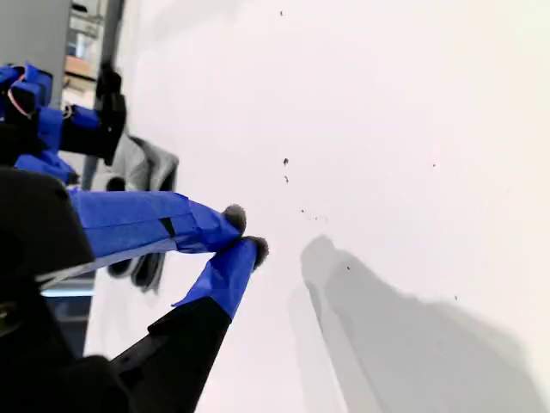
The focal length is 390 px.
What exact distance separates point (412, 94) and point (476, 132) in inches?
0.97

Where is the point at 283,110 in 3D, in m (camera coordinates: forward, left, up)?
(0.173, -0.002, 0.043)

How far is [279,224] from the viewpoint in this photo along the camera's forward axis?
169 mm

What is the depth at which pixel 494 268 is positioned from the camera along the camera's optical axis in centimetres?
8.9

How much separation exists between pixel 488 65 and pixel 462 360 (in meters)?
0.071

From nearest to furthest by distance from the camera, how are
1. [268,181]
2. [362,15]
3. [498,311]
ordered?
[498,311], [362,15], [268,181]

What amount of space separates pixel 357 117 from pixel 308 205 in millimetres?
39

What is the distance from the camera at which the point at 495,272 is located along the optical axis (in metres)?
0.089

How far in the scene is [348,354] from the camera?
127mm

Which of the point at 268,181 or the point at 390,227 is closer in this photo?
the point at 390,227

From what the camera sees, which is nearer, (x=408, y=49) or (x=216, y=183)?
(x=408, y=49)

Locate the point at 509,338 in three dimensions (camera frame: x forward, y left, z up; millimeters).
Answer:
(85, -50, -29)

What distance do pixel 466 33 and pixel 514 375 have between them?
81 mm

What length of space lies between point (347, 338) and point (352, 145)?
2.53 inches

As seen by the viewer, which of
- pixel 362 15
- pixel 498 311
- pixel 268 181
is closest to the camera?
pixel 498 311

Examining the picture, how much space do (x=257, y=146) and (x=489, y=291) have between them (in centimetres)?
12.8

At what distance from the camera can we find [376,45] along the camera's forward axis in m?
0.125

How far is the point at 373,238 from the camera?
122 mm

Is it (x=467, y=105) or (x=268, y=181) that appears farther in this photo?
(x=268, y=181)

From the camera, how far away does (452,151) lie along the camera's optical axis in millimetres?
101

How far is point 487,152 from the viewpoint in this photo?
0.304 ft

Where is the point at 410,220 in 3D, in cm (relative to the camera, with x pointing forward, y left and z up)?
(11.1, -3.8, -0.4)

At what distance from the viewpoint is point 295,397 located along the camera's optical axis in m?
0.150
